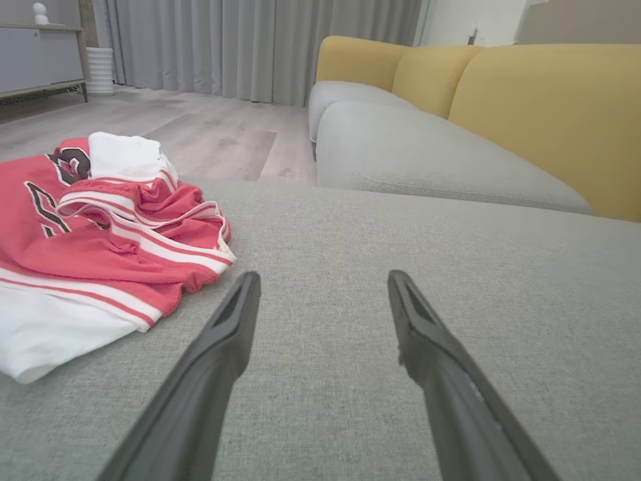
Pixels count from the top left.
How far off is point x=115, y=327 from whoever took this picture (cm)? 18
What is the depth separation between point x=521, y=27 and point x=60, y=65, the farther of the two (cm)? 52
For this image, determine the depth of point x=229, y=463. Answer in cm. 14
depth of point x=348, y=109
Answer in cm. 128
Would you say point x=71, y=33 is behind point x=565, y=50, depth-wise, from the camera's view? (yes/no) yes
